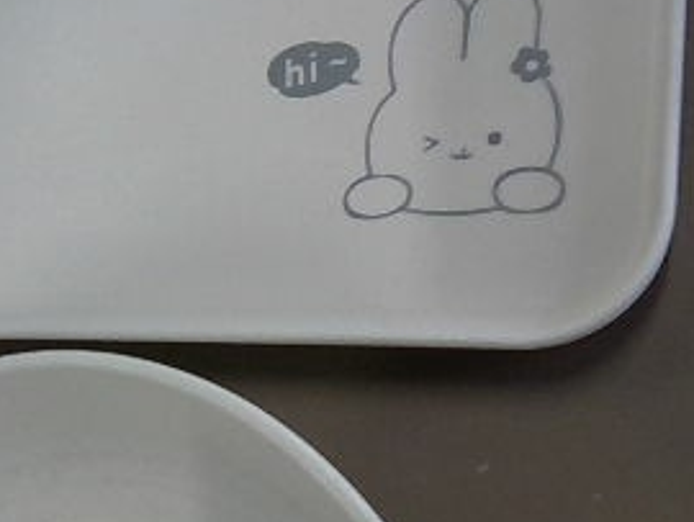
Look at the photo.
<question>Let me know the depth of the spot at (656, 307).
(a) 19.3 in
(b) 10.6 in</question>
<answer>b</answer>
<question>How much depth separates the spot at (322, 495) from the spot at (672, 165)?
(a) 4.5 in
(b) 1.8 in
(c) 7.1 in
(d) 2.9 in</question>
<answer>d</answer>
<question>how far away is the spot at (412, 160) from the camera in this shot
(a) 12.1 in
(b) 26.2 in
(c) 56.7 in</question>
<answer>a</answer>
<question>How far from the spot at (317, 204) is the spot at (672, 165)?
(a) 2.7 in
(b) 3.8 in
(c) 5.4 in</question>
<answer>b</answer>
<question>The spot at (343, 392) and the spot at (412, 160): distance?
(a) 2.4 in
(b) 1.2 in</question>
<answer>a</answer>
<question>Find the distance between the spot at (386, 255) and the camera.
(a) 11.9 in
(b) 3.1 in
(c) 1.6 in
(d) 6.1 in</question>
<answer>a</answer>
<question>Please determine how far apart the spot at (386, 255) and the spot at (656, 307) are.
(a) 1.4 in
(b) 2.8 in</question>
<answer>b</answer>
